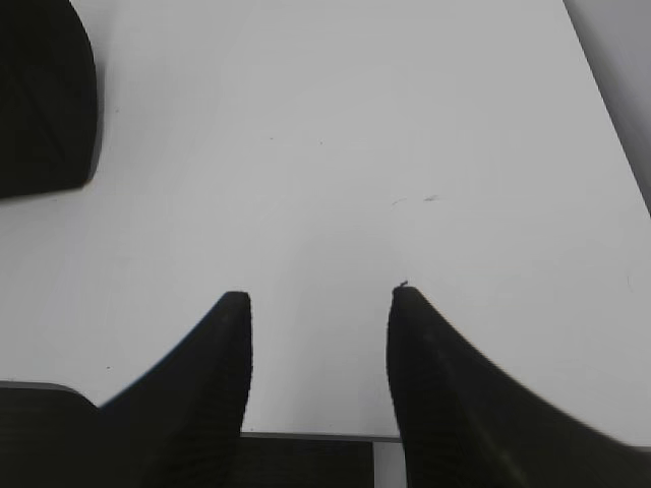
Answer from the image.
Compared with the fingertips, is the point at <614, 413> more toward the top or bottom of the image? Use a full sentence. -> The point at <614, 413> is closer to the bottom edge than the fingertips.
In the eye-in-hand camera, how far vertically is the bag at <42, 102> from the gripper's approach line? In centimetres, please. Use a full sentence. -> In the wrist camera image, the vertical offset of the bag at <42, 102> from the gripper's pointing line is 0.7 cm up.
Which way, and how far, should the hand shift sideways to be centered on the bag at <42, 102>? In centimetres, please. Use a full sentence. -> The sideways correction needed to align the end effector with the bag at <42, 102> is 19.0 cm left.
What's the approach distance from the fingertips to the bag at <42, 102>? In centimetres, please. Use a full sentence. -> Moving straight along its axis, the tool tip reaches the level of the bag at <42, 102> after 25.9 cm.
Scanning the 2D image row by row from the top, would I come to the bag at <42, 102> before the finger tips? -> Yes.
